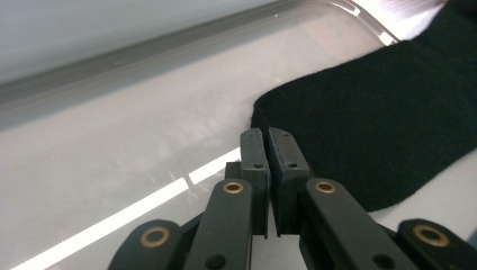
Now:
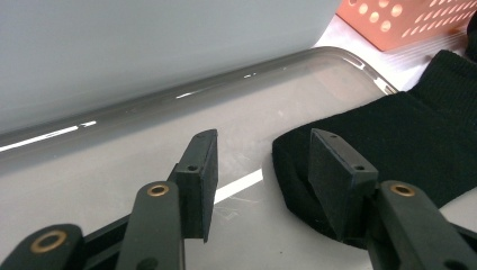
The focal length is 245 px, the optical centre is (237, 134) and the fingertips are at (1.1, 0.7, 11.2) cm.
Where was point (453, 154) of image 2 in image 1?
[461, 108]
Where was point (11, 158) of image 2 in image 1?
out of view
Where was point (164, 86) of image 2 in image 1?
[127, 42]
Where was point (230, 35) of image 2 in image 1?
out of view
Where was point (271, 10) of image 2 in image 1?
out of view
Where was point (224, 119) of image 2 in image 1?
[195, 82]
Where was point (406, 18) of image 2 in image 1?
out of view
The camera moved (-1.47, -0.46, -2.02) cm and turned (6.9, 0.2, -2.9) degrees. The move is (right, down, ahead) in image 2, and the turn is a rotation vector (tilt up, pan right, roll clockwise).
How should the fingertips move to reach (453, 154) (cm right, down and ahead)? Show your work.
Match in image 1: (461, 108)
Lens distortion: small
With the camera's turn undone = (461, 108) rotated by (-6.9, -0.2, 2.9) degrees = (459, 149)
Disparity in x = 459 − 453 = 6 px, too small to triangulate
Estimated depth ≈ 17.1 cm
Right of the camera ≈ 15.3 cm
Down from the camera ≈ 1.4 cm
From the fingertips = (right, down, depth) − fingertips = (15.3, 1.4, 17.1) − (1.1, 0.7, 11.2) = (14.2, 0.7, 5.9) cm
Would the fingertips close on that exact spot? no
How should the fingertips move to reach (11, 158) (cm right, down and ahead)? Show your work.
Match in image 1: out of view, so can't triangulate
Estimated depth ≈ 12.4 cm
Right of the camera ≈ -11.6 cm
Down from the camera ≈ 1.2 cm
From the fingertips = (right, down, depth) − fingertips = (-11.6, 1.2, 12.4) − (1.1, 0.7, 11.2) = (-12.7, 0.5, 1.2) cm
Would the fingertips close on that exact spot? no
